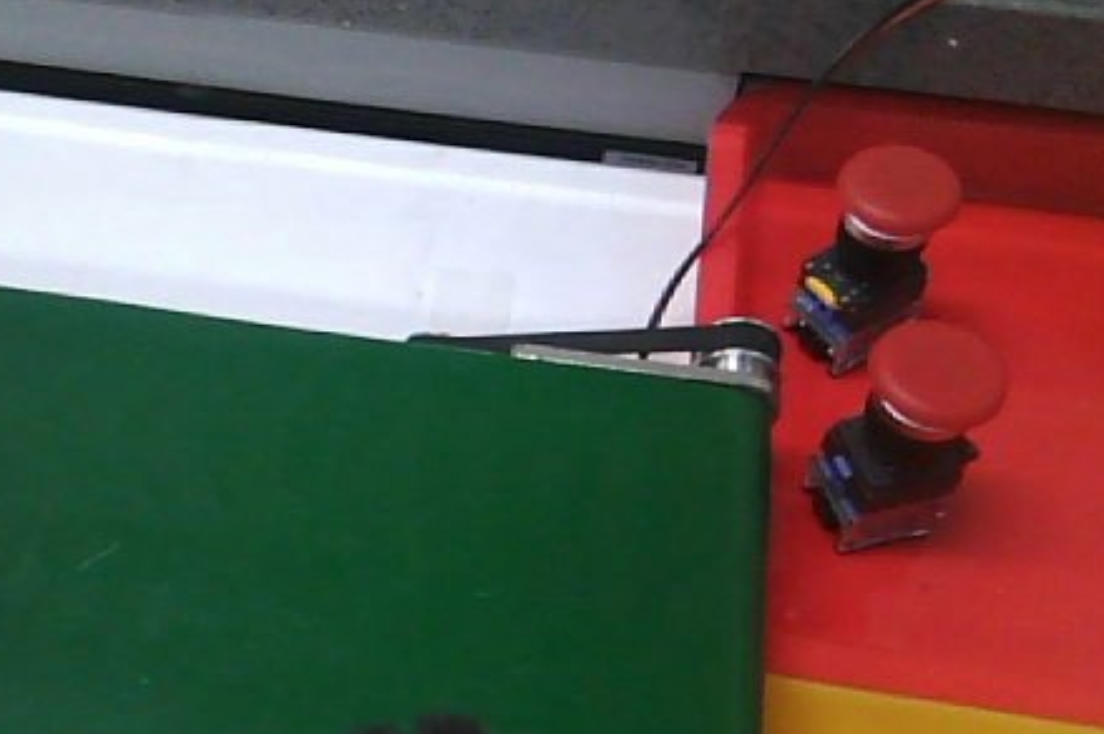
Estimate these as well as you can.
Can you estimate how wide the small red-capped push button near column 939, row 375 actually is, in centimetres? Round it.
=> 4 cm
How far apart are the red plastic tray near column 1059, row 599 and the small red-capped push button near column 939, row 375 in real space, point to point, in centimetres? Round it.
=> 10 cm
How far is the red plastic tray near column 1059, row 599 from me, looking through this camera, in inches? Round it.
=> 16 in
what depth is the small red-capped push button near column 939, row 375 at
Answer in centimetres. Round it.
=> 35 cm
